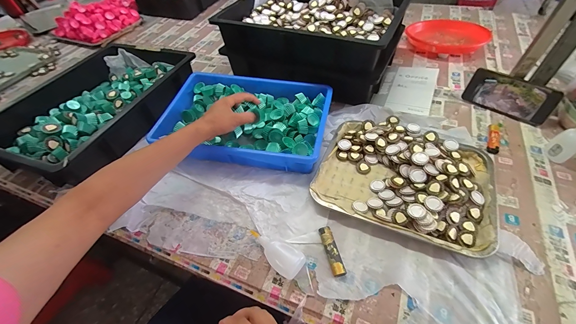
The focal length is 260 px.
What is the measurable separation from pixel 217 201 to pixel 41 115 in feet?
1.734

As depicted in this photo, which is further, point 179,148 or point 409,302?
point 179,148

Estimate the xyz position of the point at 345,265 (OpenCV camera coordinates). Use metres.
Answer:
(0.091, 0.163, 0.405)

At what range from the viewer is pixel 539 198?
17.69 inches

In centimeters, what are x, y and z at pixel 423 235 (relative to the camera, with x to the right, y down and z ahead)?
(21.3, 11.5, 40.3)

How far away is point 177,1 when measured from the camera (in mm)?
1086

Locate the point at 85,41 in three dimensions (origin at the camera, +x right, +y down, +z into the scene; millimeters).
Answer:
(-813, -485, 1030)

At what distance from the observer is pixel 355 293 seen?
0.376m

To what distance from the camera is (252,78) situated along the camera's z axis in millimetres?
650

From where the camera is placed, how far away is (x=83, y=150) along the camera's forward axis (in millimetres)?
486

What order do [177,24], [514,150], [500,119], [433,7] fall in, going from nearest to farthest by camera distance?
[514,150] → [500,119] → [433,7] → [177,24]

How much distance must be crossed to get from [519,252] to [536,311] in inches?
3.06

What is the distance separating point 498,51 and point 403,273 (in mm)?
752

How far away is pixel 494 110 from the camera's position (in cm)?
59.1

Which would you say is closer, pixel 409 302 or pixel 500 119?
pixel 409 302

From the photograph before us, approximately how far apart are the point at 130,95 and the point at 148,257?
792 millimetres

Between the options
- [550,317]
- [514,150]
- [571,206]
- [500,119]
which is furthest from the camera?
[500,119]

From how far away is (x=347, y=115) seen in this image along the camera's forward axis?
0.605 m

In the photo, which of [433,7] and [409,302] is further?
[433,7]

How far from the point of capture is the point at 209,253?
17.12 inches

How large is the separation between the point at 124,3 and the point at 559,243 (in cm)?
168.1

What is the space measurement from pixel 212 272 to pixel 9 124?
632 millimetres

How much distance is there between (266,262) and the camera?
0.419m
